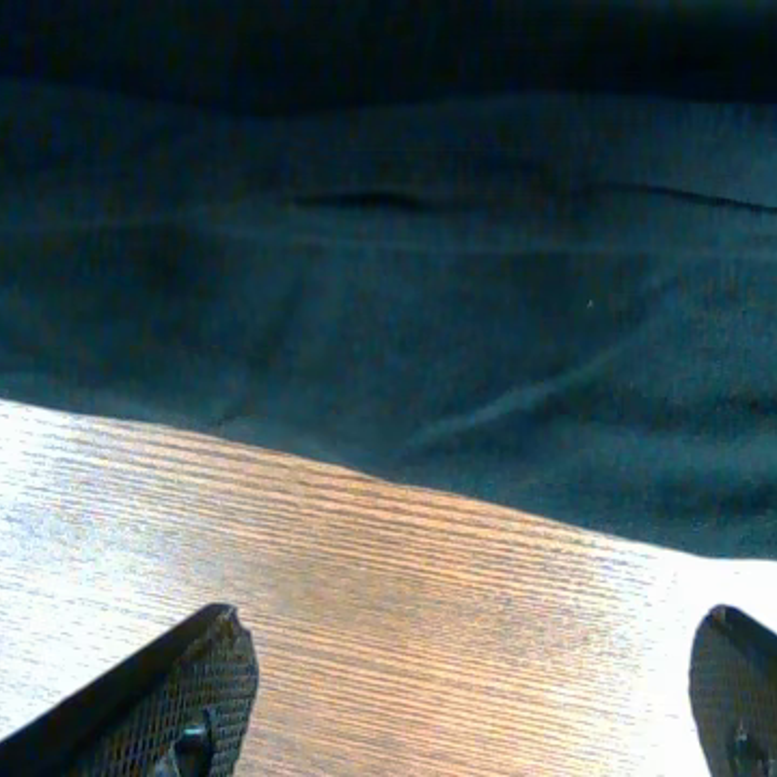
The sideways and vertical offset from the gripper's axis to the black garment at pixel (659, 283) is 3.2 centimetres to the right and 3.8 centimetres up.
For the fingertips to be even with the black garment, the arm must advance 4.3 centimetres.
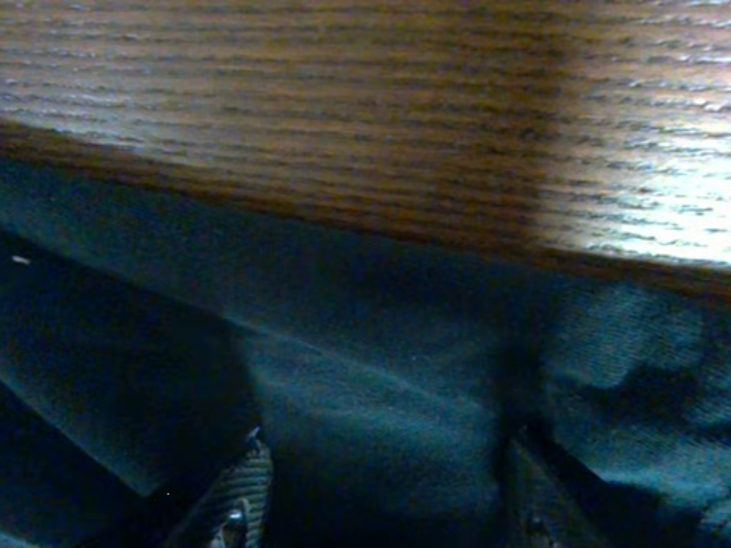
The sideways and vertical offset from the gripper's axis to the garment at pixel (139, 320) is 4.9 centimetres to the left and 2.2 centimetres up.
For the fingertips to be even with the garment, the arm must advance 1.2 centimetres.
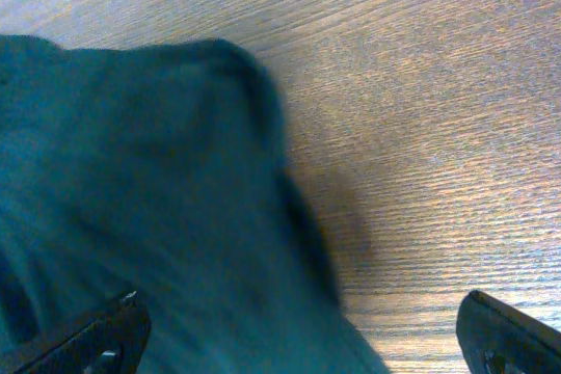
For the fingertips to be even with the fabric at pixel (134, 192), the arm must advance 12.5 centimetres.
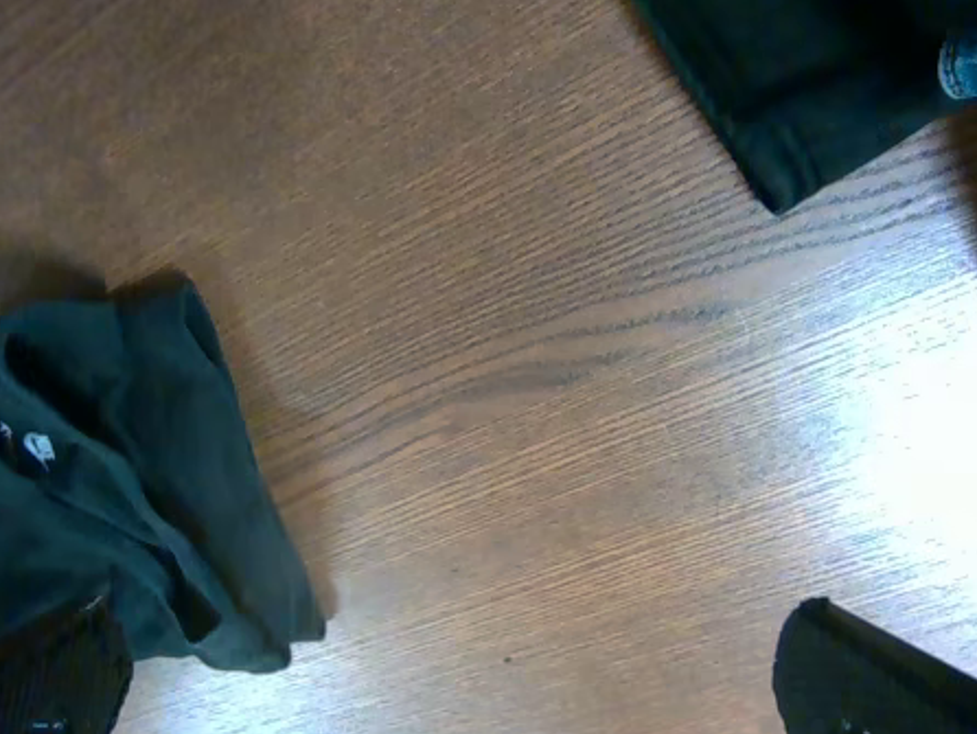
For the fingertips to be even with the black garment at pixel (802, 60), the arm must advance 13.6 centimetres.
